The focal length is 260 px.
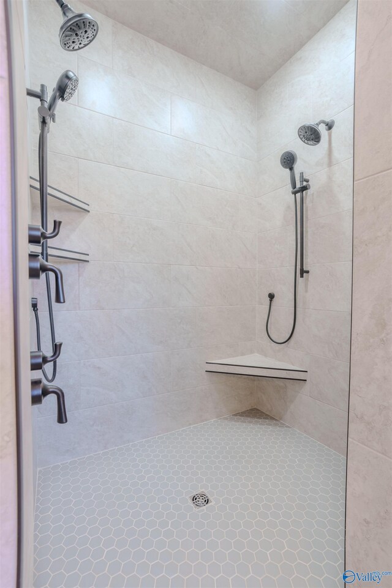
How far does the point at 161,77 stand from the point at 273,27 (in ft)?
2.64

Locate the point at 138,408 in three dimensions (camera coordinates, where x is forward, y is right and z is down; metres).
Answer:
(1.82, -0.40, 0.79)

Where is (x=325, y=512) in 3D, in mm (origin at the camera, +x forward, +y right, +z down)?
(1229, 602, 1016)

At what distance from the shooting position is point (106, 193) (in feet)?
5.60

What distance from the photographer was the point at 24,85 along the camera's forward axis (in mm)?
480

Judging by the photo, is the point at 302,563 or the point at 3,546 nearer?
the point at 3,546

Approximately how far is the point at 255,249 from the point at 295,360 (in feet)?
3.19

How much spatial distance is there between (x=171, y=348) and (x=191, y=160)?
143 centimetres

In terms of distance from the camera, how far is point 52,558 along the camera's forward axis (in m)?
1.02

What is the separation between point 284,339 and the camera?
2.08 metres

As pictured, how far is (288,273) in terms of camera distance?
2.05 m

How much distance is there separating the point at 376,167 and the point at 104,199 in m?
1.53

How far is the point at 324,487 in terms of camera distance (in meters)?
1.38

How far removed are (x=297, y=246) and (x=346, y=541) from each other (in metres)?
1.65

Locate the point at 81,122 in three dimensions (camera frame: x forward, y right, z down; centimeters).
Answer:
(162, -70, -105)

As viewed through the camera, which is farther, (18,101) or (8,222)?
(18,101)

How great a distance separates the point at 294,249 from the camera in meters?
2.01

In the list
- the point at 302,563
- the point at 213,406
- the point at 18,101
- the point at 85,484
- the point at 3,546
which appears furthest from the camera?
the point at 213,406

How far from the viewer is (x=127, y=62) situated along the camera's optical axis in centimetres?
175

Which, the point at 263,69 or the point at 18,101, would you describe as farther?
the point at 263,69

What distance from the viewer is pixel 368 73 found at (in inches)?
23.9

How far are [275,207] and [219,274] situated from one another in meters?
0.72

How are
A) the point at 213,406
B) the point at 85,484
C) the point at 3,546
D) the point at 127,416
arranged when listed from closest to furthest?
the point at 3,546 < the point at 85,484 < the point at 127,416 < the point at 213,406
